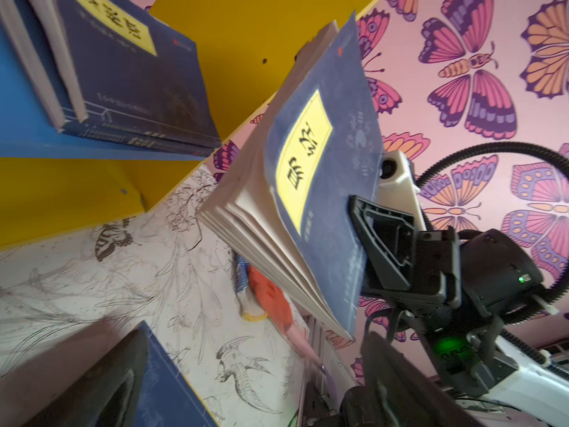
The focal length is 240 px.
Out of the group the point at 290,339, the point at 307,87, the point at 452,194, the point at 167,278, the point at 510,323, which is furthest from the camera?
the point at 452,194

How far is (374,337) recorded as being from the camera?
0.091 m

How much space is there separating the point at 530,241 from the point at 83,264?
2.708 ft

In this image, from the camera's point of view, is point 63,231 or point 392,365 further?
point 63,231

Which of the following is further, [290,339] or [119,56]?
[290,339]

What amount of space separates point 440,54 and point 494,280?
0.501 m

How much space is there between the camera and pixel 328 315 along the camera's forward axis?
5.83 inches

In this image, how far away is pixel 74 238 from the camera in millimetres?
247

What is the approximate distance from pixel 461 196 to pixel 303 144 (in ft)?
1.945

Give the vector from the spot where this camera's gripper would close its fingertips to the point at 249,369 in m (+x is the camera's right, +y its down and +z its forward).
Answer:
(-0.045, 0.187, 0.292)

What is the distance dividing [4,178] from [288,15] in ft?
1.136

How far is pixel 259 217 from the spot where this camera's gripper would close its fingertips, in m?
0.048

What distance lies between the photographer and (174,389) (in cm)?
22.3

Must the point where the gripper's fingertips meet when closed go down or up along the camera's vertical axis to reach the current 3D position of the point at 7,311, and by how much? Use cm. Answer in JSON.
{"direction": "down", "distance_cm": 2.9}

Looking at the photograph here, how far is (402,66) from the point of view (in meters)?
0.571

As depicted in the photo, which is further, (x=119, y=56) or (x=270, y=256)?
(x=119, y=56)

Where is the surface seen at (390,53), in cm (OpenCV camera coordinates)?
(23.5, -33.9, 57.0)

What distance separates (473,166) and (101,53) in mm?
692

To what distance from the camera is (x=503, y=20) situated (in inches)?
20.92

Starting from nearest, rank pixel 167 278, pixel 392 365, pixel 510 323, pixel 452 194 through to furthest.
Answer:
pixel 392 365 < pixel 510 323 < pixel 167 278 < pixel 452 194

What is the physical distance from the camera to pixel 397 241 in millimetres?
221

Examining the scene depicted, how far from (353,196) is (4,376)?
295mm

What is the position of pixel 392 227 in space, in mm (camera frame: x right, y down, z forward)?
(93, 11, 225)

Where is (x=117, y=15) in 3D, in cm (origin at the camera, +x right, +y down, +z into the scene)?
(-14.8, -16.4, 19.0)

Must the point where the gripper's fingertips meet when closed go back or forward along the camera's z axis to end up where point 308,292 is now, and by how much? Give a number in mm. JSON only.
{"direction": "forward", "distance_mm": 41}

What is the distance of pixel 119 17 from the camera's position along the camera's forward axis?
7.53 inches

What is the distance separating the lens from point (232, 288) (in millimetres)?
455
